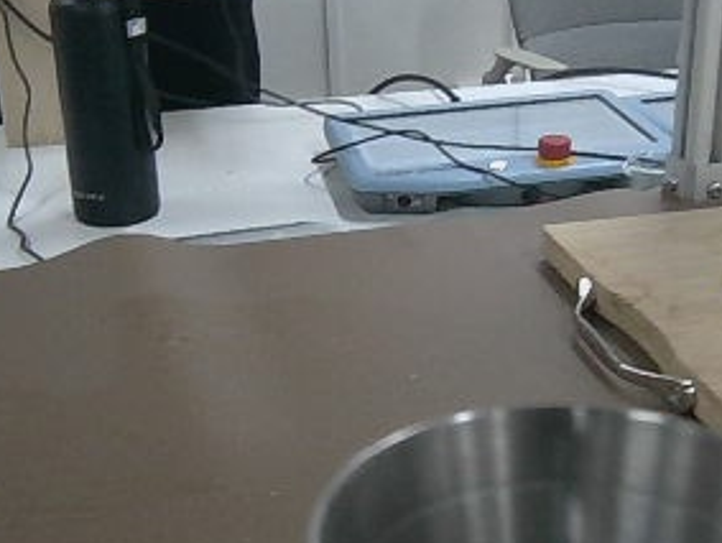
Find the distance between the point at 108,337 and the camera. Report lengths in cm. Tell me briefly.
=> 55.5 cm or so.
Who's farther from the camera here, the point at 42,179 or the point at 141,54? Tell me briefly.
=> Farther: the point at 42,179
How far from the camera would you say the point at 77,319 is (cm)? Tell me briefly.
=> The point at 77,319 sits about 57.3 cm away.
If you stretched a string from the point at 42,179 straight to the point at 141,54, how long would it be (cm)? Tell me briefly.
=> The distance is about 21.4 cm.
